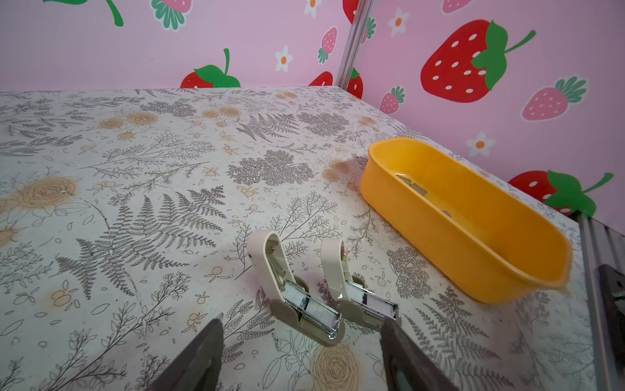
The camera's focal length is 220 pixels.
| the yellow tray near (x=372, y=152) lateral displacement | right 10cm |
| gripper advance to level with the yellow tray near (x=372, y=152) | 24cm |
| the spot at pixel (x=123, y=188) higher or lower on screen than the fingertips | higher |
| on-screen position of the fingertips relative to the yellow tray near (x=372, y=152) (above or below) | below |
